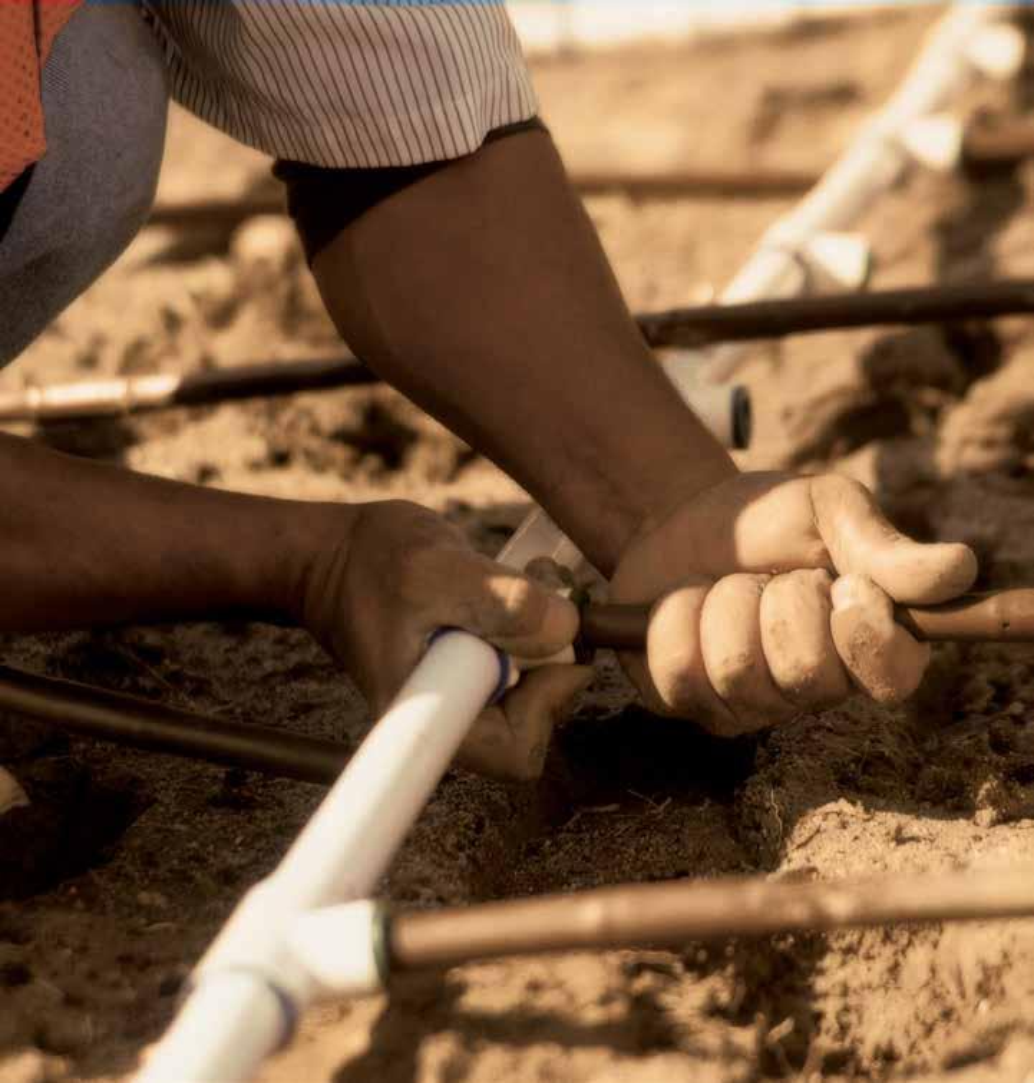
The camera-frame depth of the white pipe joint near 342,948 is 0.735 m.
